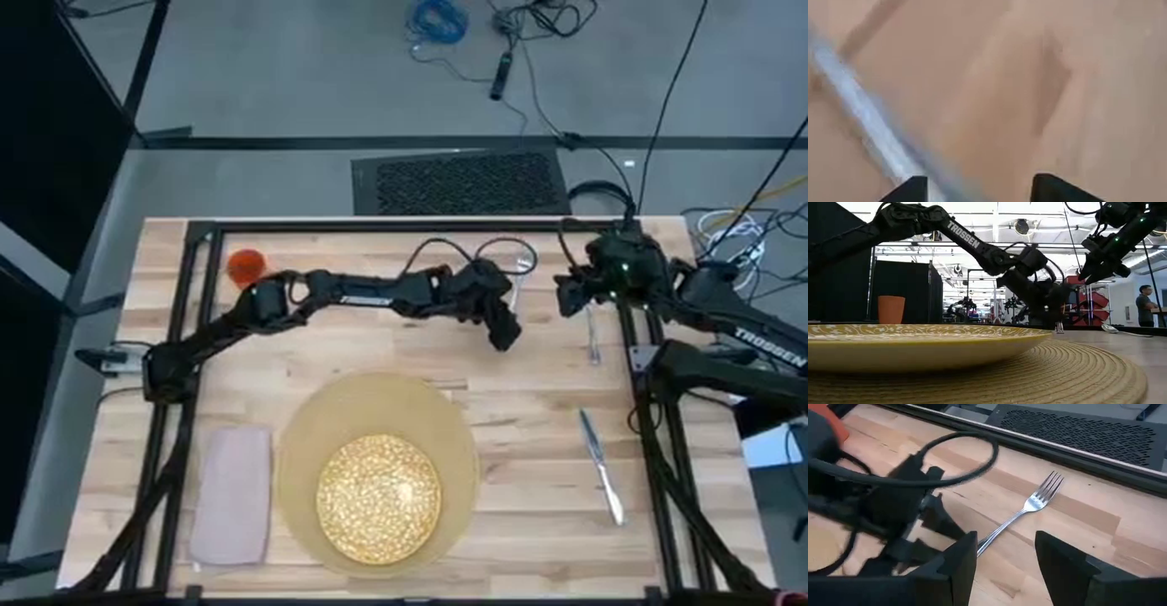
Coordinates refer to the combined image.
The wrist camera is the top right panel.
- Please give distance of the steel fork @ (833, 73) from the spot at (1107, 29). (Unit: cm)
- 12.4 centimetres.
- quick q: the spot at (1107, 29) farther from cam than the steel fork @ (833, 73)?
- Yes.
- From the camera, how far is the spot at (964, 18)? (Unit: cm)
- 16.7 centimetres.
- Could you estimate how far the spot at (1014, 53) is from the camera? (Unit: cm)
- 16.7 centimetres.
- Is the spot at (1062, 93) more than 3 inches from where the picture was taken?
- Yes.
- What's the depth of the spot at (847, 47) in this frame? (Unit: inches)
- 5.6 inches.
